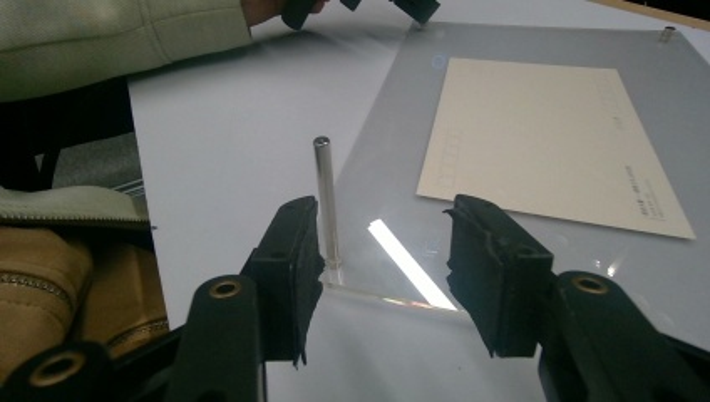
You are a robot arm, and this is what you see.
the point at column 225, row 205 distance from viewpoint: 8.1 in
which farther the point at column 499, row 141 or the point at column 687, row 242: The point at column 499, row 141
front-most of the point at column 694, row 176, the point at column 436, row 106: The point at column 694, row 176
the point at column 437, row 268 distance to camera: 6.7 in
